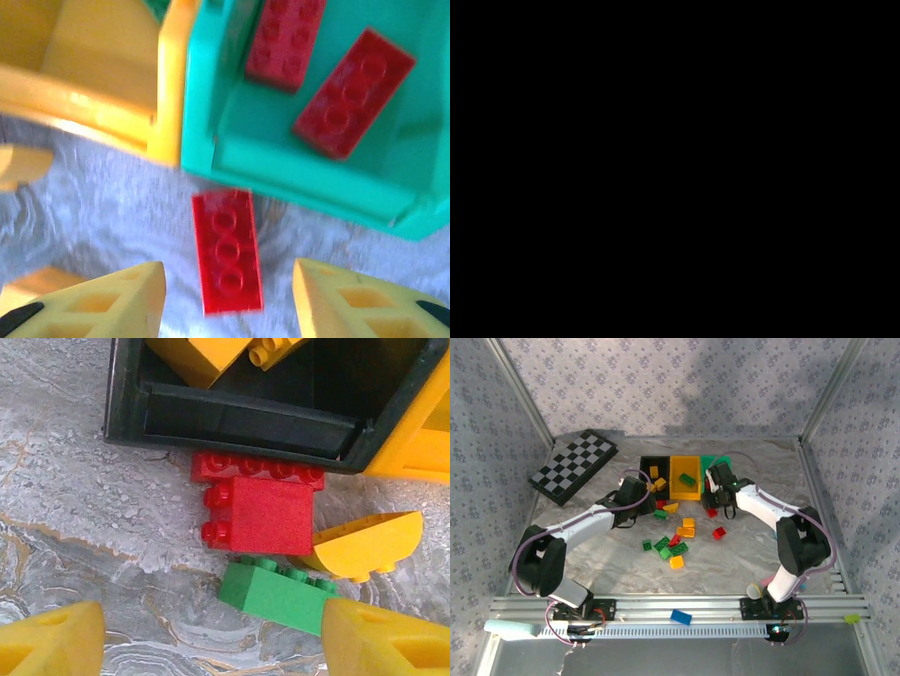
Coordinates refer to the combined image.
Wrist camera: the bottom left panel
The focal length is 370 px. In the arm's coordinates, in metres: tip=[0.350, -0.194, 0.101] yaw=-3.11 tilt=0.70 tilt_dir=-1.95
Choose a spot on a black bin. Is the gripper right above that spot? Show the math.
Black bin: pixel (230, 422)
Going straight down, the gripper lands at: (152, 588)
Gap right in the image ≈ 0.022 m
Gap up in the image ≈ 0.069 m
Image right, in the arm's axes = (cos(yaw), sin(yaw)) = (cos(-3.11), sin(-3.11)) = (-1.000, -0.032)
Image up, in the arm's axes = (-sin(yaw), cos(yaw)) = (0.032, -1.000)
Move = gap right × image right + gap up × image up = 0.022 × (-1.000, -0.032) + 0.069 × (0.032, -1.000) = (-0.020, -0.070) m
Goal = tip + move = (0.350, -0.194) + (-0.020, -0.070) = (0.330, -0.264) m
Distance to move = √((-0.020)² + (-0.070)²) = 0.073 m
Lined up (within 0.02 m)? 0.073 ≥ 0.02, so no
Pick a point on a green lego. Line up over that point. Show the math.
Green lego: pixel (277, 597)
Going straight down, the gripper lands at: (152, 588)
Gap right in the image ≈ 0.047 m
Gap up in the image ≈ -0.001 m
Image right, in the arm's axes = (cos(yaw), sin(yaw)) = (cos(-3.11), sin(-3.11)) = (-1.000, -0.032)
Image up, in the arm's axes = (-sin(yaw), cos(yaw)) = (0.032, -1.000)
Move = gap right × image right + gap up × image up = 0.047 × (-1.000, -0.032) + (-0.001) × (0.032, -1.000) = (-0.047, -0.001) m
Goal = tip + move = (0.350, -0.194) + (-0.047, -0.001) = (0.303, -0.195) m
Distance to move = √((-0.047)² + (-0.001)²) = 0.047 m
Lined up before the move (within 0.02 m)? 0.047 ≥ 0.02, so no
